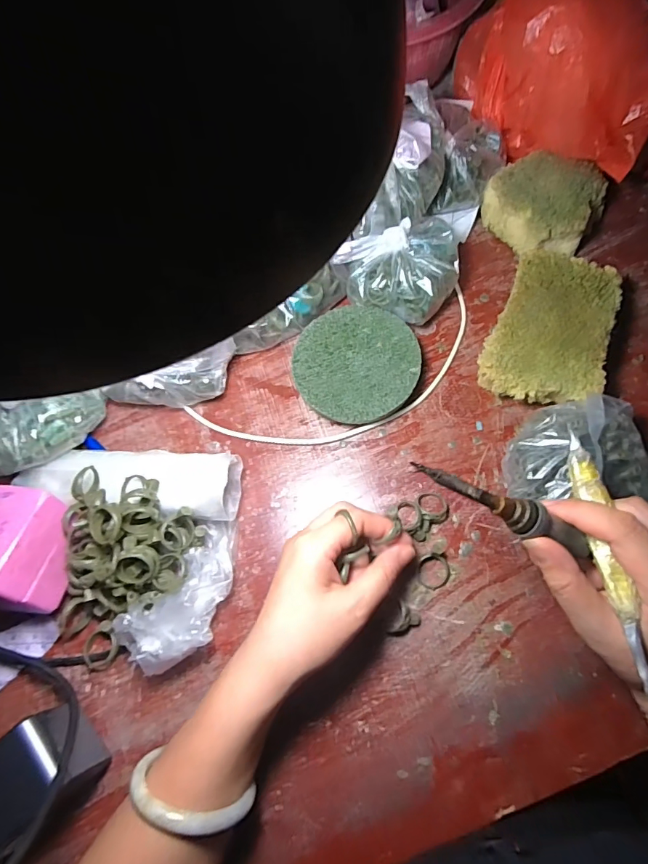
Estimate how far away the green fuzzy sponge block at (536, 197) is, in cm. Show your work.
Opposite edges: (481, 204), (604, 204)
Actual span ≈ 12.1 cm
Span in pixels = 604 - 481 = 123 px
Focal length ≈ 430 px
Depth = focal length * actual span / span in pixels = 430 * 12.1 / 123 = 42.3 cm
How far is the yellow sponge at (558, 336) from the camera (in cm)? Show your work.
Opposite edges: (565, 255), (534, 403)
Actual span ≈ 13.3 cm
Span in pixels = sqrt((565 - 534)^2 + (403 - 255)^2) = 151 px
Depth = focal length * actual span / span in pixels = 430 * 13.3 / 151 = 37.9 cm
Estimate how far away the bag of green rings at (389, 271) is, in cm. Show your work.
Opposite edges: (333, 263), (458, 263)
Actual span ≈ 11.3 cm
Span in pixels = 458 - 333 = 125 px
Depth = focal length * actual span / span in pixels = 430 * 11.3 / 125 = 38.9 cm
